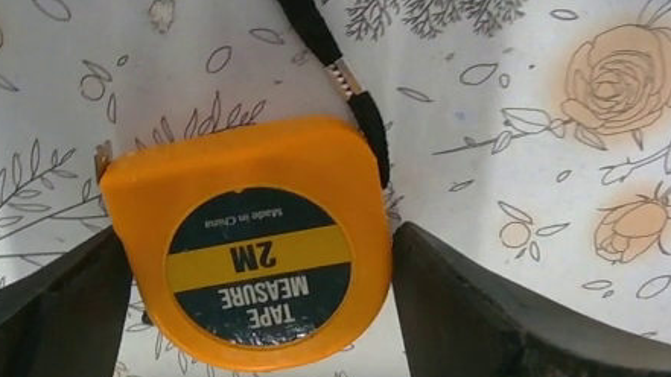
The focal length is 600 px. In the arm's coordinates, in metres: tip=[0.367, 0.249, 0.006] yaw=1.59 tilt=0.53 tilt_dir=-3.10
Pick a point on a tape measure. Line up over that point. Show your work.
Tape measure: at (253, 231)
Spot straight below the gripper: (261, 237)
Error right in the picture ~ -0.001 m
Error up in the picture ~ 0.009 m
Picture right, in the arm's axes = (cos(yaw), sin(yaw)) = (cos(1.59), sin(1.59)) = (-0.019, 1.000)
Picture up, in the arm's axes = (-sin(yaw), cos(yaw)) = (-1.000, -0.019)
Move = error right * picture right + error up * picture up = -0.001 * (-0.019, 1.000) + 0.009 * (-1.000, -0.019) = (-0.009, -0.001) m
Target = tip + move = (0.367, 0.249) + (-0.009, -0.001) = (0.358, 0.248) m
Distance to move = sqrt((-0.009)**2 + (-0.001)**2) = 0.009 m
Lined up before moving (within 0.02 m)? 0.009 < 0.02, so yes
